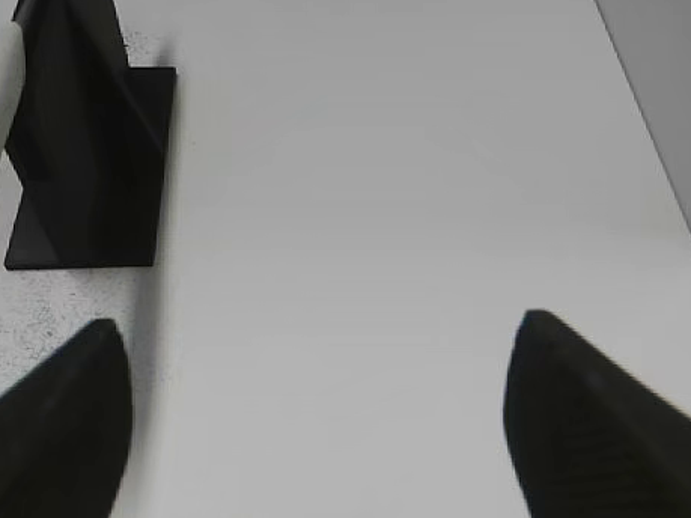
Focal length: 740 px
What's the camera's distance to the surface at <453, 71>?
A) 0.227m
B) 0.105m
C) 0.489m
C)
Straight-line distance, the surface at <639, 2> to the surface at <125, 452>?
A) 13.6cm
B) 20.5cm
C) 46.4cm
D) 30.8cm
C)
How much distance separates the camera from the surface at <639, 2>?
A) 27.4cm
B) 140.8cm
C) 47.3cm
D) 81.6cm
C)
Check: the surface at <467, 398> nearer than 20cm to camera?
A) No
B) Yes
A)
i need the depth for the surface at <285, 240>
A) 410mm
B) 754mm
A)
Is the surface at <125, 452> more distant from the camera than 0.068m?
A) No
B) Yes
B)
